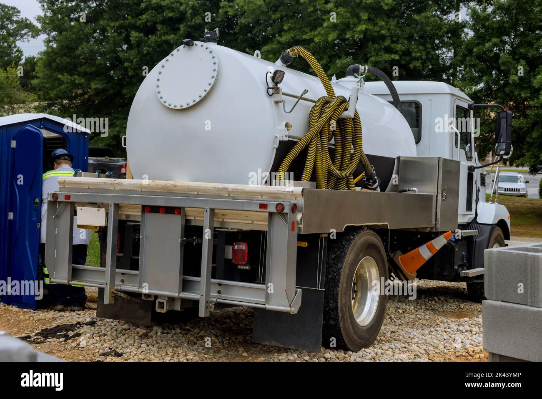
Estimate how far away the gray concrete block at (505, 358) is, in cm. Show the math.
Edge pixels: (488, 360), (527, 360)
Actual span: about 29.8 cm
Apparent span = 527 - 488 = 39 px
Focal length: about 570 px
Depth = focal length * actual span / apparent span = 570 * 29.8 / 39 = 435.5 cm
